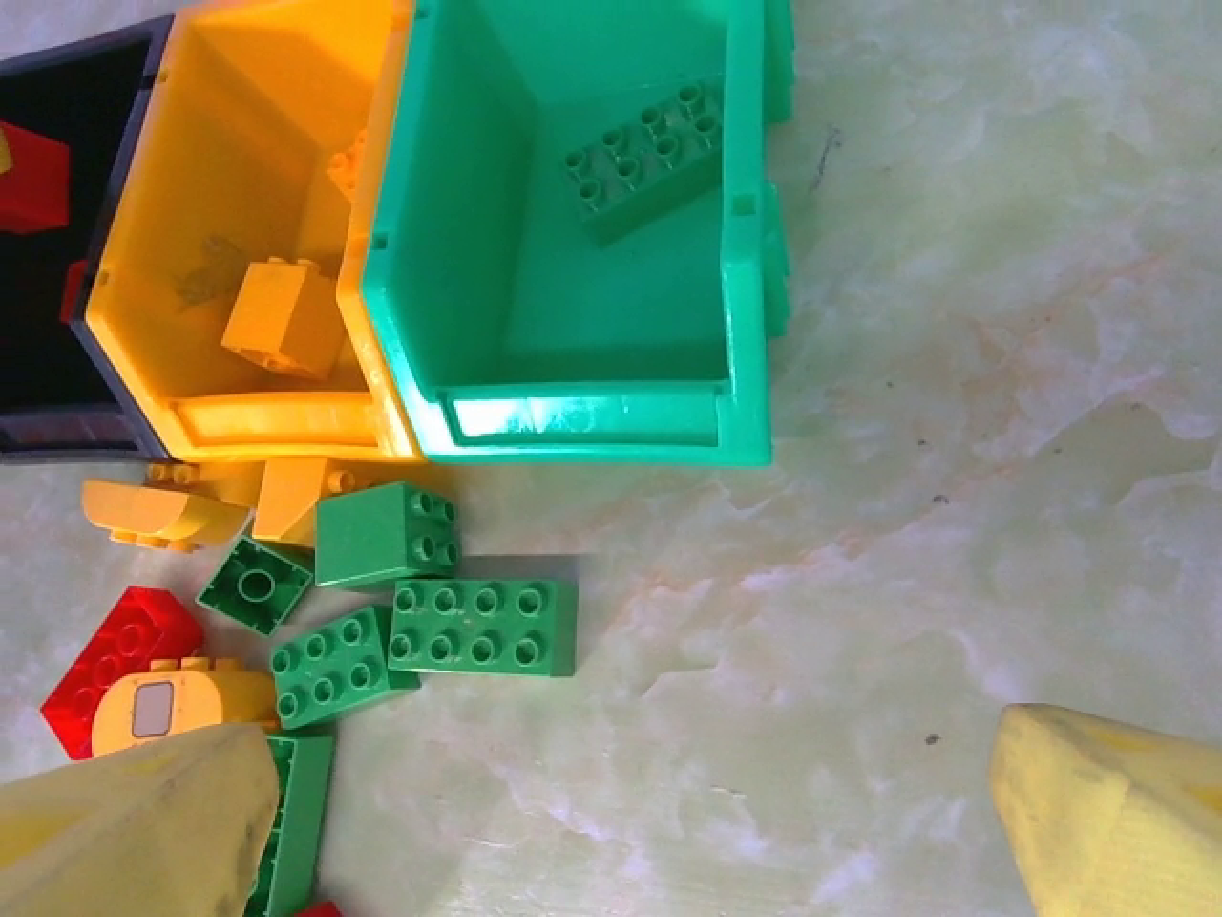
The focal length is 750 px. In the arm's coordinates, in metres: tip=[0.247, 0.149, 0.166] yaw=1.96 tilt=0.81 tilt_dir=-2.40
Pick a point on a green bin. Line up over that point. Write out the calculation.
Green bin: pixel (575, 409)
Going straight down, the gripper lands at: (801, 717)
Error right in the image ~ -0.055 m
Error up in the image ~ 0.094 m
Image right, in the arm's axes = (cos(yaw), sin(yaw)) = (cos(1.96), sin(1.96)) = (-0.379, 0.925)
Image up, in the arm's axes = (-sin(yaw), cos(yaw)) = (-0.925, -0.379)
Move = error right * image right + error up * image up = -0.055 * (-0.379, 0.925) + 0.094 * (-0.925, -0.379) = (-0.066, -0.087) m
Goal = tip + move = (0.247, 0.149) + (-0.066, -0.087) = (0.181, 0.062) m
Length of the move = sqrt((-0.066)**2 + (-0.087)**2) = 0.109 m
Already lined up (within 0.02 m)? 0.109 >= 0.02, so no
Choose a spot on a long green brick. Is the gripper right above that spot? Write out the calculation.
Long green brick: pixel (482, 623)
Going straight down, the gripper lands at: (801, 717)
Error right in the image ~ -0.101 m
Error up in the image ~ 0.032 m
Image right, in the arm's axes = (cos(yaw), sin(yaw)) = (cos(1.96), sin(1.96)) = (-0.379, 0.925)
Image up, in the arm's axes = (-sin(yaw), cos(yaw)) = (-0.925, -0.379)
Move = error right * image right + error up * image up = -0.101 * (-0.379, 0.925) + 0.032 * (-0.925, -0.379) = (0.009, -0.106) m
Goal = tip + move = (0.247, 0.149) + (0.009, -0.106) = (0.256, 0.043) m
Length of the move = sqrt(0.009**2 + (-0.106)**2) = 0.106 m
Lined up (within 0.02 m)? 0.106 >= 0.02, so no
